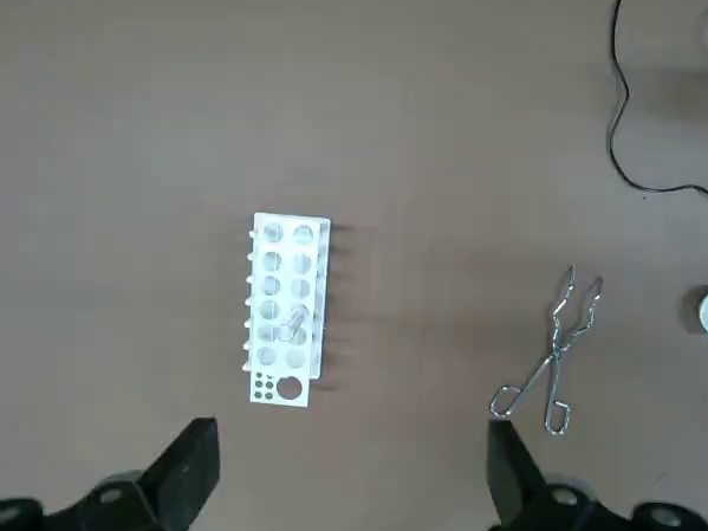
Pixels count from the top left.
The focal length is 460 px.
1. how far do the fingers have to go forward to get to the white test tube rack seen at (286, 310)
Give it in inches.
14.5
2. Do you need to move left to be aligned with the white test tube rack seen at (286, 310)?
yes
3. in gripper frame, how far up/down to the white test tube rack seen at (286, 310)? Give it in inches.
1.4 down
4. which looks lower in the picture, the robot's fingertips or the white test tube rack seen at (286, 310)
the robot's fingertips
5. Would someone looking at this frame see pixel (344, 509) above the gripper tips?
no
